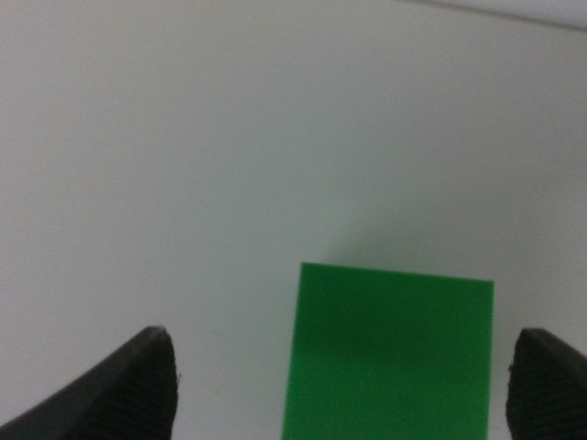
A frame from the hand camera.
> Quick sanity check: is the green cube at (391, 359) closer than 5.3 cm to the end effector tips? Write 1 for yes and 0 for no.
1
